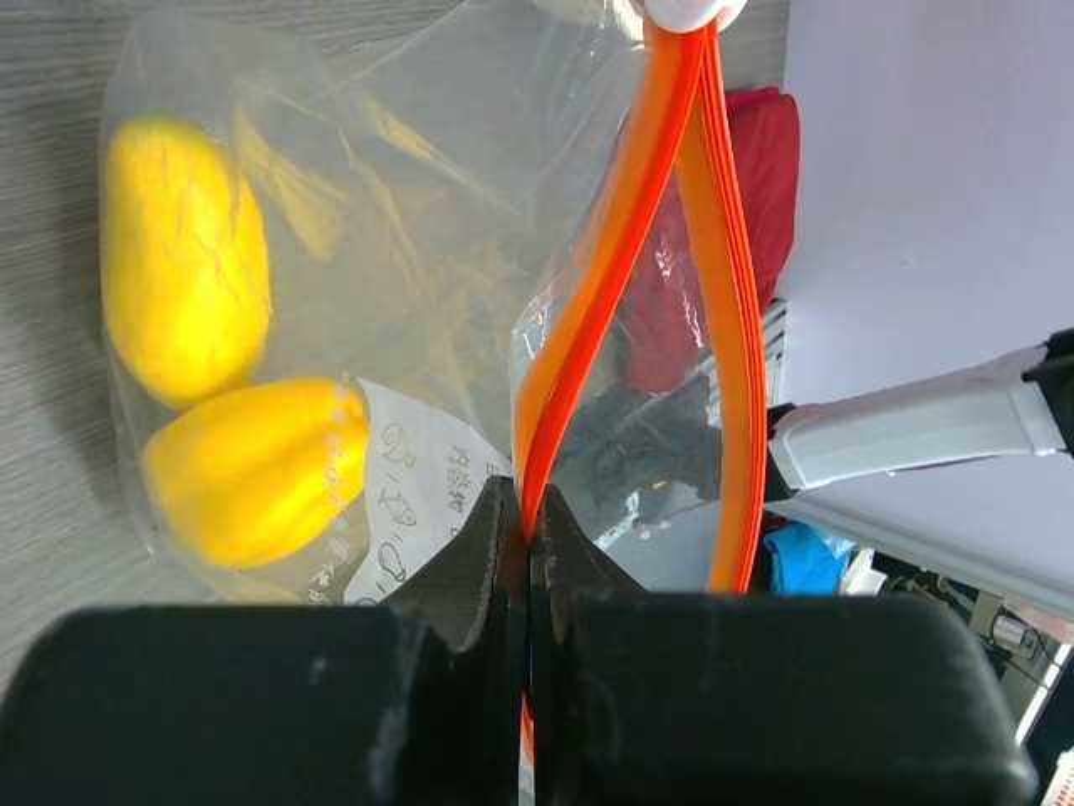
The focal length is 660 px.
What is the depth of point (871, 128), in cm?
69.0
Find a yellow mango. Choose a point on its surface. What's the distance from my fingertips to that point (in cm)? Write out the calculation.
Where the fingertips would meet: at (523, 487), depth ≈ 14.9 cm
Yellow mango: at (185, 252), depth ≈ 23.8 cm
Ahead = object depth − fingertip depth = 23.8 − 14.9 = 8.9 cm
Right of the fingertips ≈ -12.5 cm
Down from the fingertips ≈ -7.4 cm
Total distance = √(ahead² + right² + down²) = √(8.9² + (-12.5)² + (-7.4)²) = 17.0 cm
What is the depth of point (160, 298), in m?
0.239
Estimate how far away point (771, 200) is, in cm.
63.1
